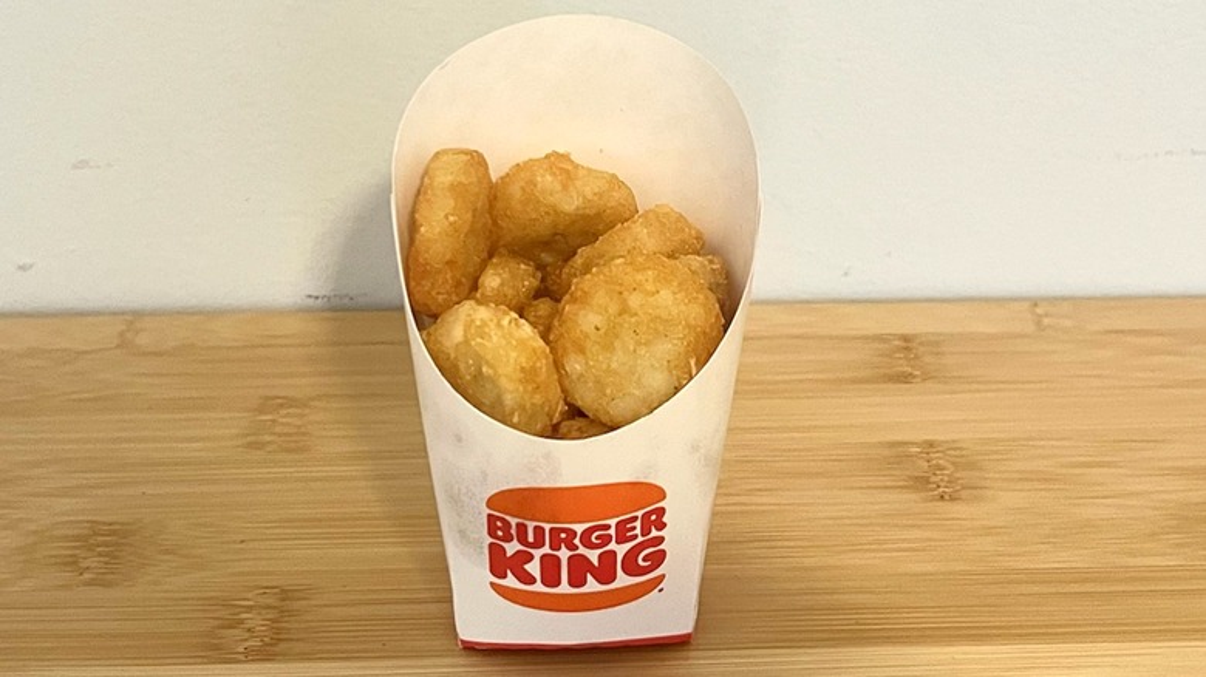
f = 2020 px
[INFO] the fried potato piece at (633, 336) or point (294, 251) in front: The fried potato piece at (633, 336)
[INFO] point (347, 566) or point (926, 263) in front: Point (347, 566)
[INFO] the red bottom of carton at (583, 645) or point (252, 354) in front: The red bottom of carton at (583, 645)
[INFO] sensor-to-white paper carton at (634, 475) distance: 385 mm
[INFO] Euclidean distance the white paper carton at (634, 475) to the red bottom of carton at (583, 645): 53 mm
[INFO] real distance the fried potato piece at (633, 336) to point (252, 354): 150 mm
